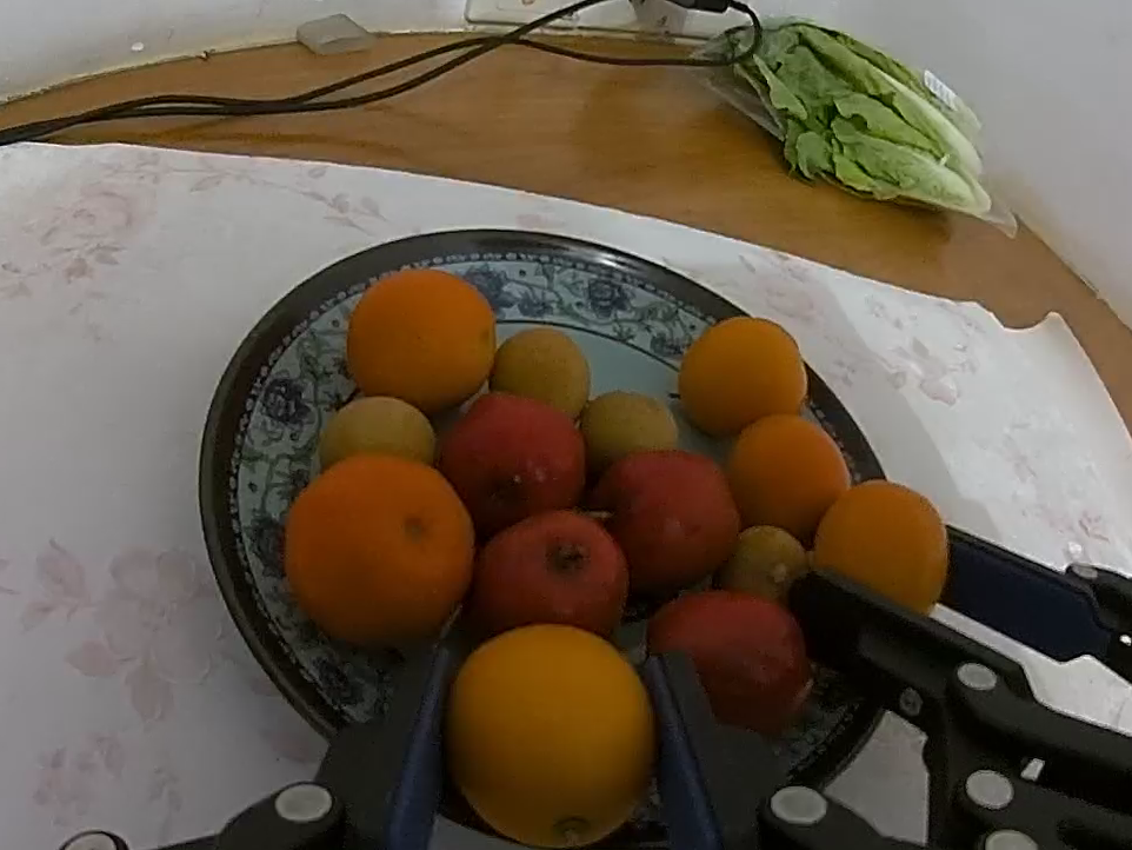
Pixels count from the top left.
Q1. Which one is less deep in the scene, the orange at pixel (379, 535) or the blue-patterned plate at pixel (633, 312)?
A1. Going with the orange.

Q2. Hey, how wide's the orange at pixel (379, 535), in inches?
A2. 1.3 in

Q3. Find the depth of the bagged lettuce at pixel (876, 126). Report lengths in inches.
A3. Depth: 14.7 in.

